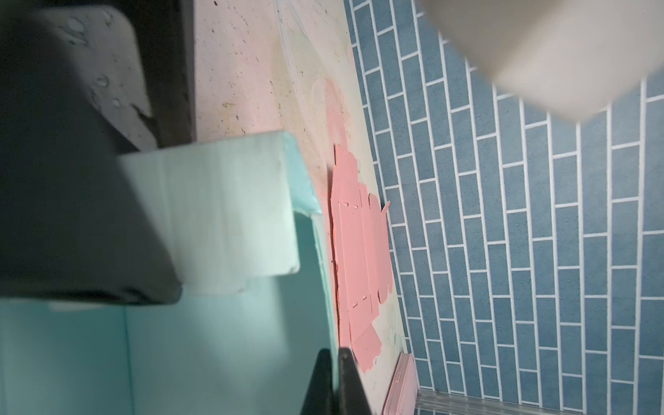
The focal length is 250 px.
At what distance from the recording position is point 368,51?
57.4 centimetres

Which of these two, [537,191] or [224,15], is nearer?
[224,15]

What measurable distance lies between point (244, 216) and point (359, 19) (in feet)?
2.11

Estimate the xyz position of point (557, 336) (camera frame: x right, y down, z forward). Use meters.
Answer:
(0.509, 0.273, 0.547)

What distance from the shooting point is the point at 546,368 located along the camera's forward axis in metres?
0.57

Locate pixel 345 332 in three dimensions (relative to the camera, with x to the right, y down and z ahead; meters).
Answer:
(0.019, 0.161, 0.334)

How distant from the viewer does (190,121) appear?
70mm

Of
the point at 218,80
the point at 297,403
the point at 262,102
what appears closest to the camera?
the point at 297,403

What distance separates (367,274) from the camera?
1.449 ft

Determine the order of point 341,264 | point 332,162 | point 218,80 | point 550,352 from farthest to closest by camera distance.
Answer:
point 550,352 > point 332,162 > point 341,264 > point 218,80

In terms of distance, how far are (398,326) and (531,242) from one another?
0.34 meters

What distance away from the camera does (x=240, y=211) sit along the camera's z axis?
0.208 ft

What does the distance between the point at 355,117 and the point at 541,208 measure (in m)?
0.42

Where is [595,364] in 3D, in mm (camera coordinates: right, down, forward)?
(583, 323, 531)

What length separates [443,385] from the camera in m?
0.68

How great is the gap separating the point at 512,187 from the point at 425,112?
0.767ft

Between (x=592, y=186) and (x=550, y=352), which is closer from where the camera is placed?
(x=592, y=186)

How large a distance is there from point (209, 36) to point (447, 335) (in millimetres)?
745

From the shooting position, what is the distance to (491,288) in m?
0.58

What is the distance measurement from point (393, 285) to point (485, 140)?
0.36 metres

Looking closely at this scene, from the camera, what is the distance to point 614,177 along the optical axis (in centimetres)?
45.7

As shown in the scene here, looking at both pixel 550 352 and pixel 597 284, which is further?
pixel 550 352

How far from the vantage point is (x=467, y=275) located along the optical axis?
1.939 ft
